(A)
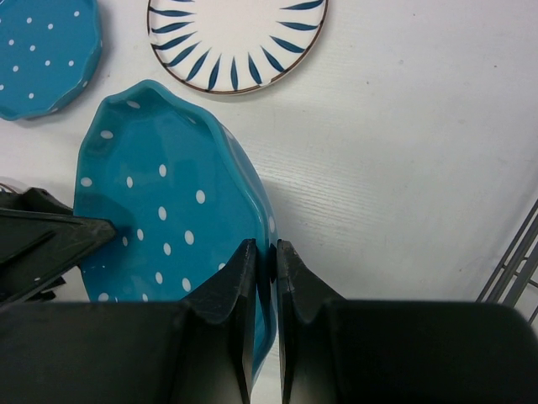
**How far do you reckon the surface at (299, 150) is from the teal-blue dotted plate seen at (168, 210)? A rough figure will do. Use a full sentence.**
The real-world distance between the surface at (299, 150) and the teal-blue dotted plate seen at (168, 210) is approximately 18 centimetres.

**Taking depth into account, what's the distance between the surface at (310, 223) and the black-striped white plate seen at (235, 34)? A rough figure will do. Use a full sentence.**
The segment joining the surface at (310, 223) and the black-striped white plate seen at (235, 34) has a length of 22 centimetres.

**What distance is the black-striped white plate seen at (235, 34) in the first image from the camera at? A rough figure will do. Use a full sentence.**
The z-distance from the camera to the black-striped white plate seen at (235, 34) in the first image is 36 centimetres.

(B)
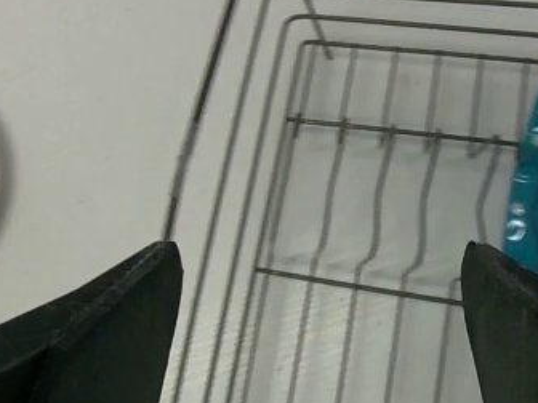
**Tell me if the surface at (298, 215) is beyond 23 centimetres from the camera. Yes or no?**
yes

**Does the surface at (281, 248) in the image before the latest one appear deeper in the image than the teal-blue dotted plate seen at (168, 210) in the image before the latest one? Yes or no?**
no

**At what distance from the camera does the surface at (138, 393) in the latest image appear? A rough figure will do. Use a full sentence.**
Along the camera's viewing axis, the surface at (138, 393) in the latest image is 12 centimetres out.

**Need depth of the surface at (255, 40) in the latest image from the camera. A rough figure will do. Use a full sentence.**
The camera sees the surface at (255, 40) in the latest image at a depth of 50 centimetres.

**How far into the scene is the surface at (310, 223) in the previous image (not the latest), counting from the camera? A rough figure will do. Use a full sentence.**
In camera coordinates, the surface at (310, 223) in the previous image (not the latest) has a depth of 33 centimetres.

